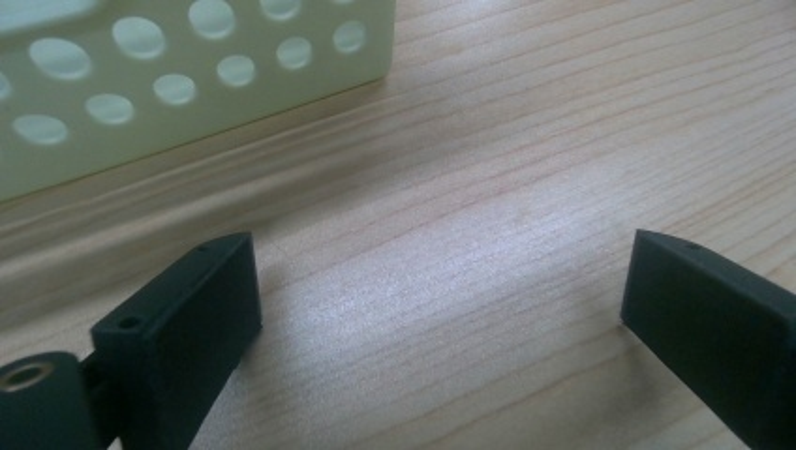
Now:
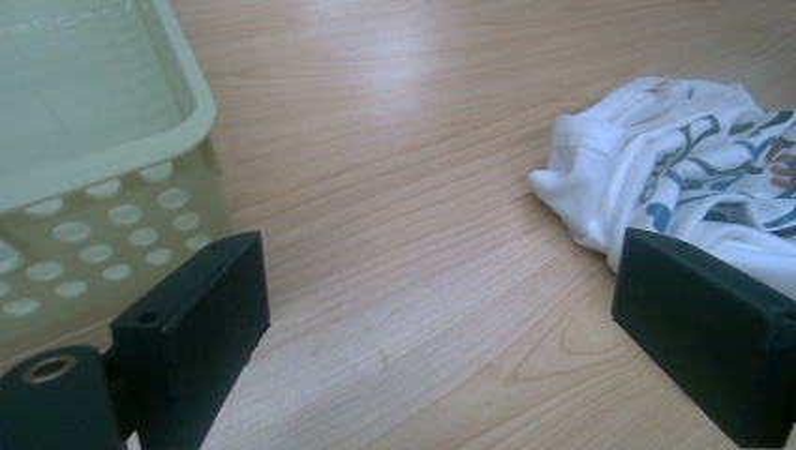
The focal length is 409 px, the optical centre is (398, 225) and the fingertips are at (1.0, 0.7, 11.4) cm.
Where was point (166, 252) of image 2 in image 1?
[304, 44]
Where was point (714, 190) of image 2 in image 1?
out of view
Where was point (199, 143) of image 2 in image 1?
out of view
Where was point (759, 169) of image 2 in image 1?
out of view
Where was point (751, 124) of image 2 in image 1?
out of view
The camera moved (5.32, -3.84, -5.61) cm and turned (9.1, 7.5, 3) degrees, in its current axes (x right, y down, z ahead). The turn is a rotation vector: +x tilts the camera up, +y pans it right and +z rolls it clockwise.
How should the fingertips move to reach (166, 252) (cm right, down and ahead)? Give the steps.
Match in image 1: (304, 44)
Lens distortion: small
With the camera's turn undone = (304, 44) rotated by (-9.1, -7.5, -3) degrees = (245, 118)
Parallax in y = 118 - 252 = -134 px
Pixels from centre = 118 - 225 = -107 px
Depth = (focal length * move down - pixels from centre * move ahead) / parallax = (409 * (-3.84) - (-107) * (-5.61)) / (-134) = (-1570.56 - 600.27) / (-134) = -2170.83 / (-134) = 16.2 cm
Right of the camera = (x - centre x) * depth / focal length = (166 - 398) * 16.2 / 409 = -9.2 cm
Down from the camera = (y - centre y) * depth / focal length = (252 - 225) * 16.2 / 409 = 1.1 cm
From the fingertips = (right, down, depth) - fingertips = (-9.2, 1.1, 16.2) - (1.0, 0.7, 11.4) = (-10.2, 0.4, 4.8) cm
Between the fingers? no
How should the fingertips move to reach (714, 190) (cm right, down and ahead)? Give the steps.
Match in image 1: out of view, so can't triangulate
Depth ≈ 19.5 cm
Right of the camera = (x - centre x) * depth / focal length = (714 - 398) * 19.5 / 409 = 15.1 cm
Down from the camera = (y - centre y) * depth / focal length = (190 - 225) * 19.5 / 409 = -1.7 cm
From the fingertips = (right, down, depth) - fingertips = (15.1, -1.7, 19.5) - (1.0, 0.7, 11.4) = (14.1, -2.4, 8.1) cm
Between the fingers? no
